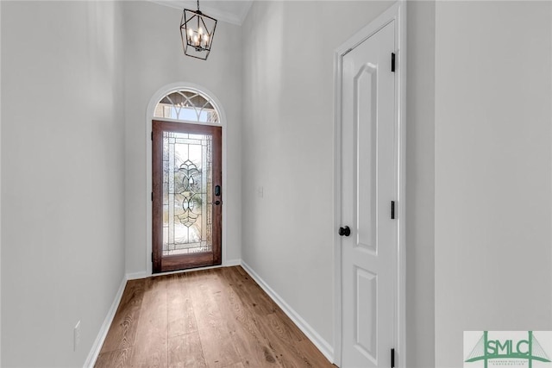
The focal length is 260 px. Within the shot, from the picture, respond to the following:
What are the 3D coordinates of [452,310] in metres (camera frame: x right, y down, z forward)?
(0.74, 0.53, 1.09)

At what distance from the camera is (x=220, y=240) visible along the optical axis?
380 centimetres

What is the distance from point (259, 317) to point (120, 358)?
110cm

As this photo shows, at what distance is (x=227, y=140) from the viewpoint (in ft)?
12.5

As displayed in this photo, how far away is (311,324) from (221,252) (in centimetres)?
204

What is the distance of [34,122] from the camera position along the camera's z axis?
3.50 ft

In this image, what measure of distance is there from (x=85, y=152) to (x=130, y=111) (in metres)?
1.90

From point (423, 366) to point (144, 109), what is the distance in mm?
3735

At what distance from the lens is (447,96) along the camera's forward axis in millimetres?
1104

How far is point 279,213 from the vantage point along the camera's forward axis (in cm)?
267

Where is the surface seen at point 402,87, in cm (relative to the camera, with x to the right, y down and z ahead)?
(62, -47, 127)

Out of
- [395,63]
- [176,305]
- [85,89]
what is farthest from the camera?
[176,305]

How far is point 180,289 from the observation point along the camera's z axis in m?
3.02

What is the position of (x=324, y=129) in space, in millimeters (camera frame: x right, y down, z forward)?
(361, -402, 1916)

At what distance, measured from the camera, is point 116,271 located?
267 cm

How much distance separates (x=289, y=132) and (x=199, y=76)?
201 cm

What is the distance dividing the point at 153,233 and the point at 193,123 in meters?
1.60

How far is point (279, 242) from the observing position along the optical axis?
8.84ft

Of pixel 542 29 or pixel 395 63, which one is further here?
pixel 395 63

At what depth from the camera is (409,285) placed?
127cm

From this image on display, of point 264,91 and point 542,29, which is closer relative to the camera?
point 542,29

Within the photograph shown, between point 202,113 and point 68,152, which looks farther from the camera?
point 202,113

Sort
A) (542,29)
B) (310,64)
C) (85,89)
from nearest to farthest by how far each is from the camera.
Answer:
(542,29) < (85,89) < (310,64)
